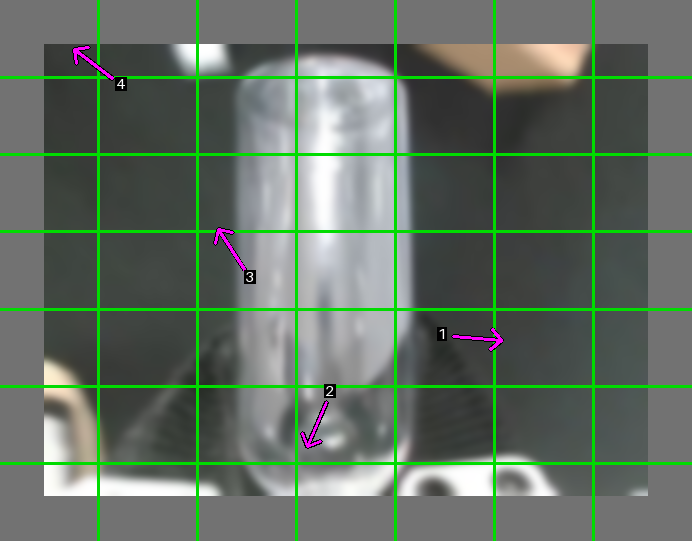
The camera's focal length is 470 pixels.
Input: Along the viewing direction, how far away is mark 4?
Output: 0.166 m
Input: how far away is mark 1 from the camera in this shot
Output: 0.264 m
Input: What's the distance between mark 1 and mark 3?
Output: 0.165 m
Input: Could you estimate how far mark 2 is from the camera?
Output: 0.102 m
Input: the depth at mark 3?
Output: 0.199 m
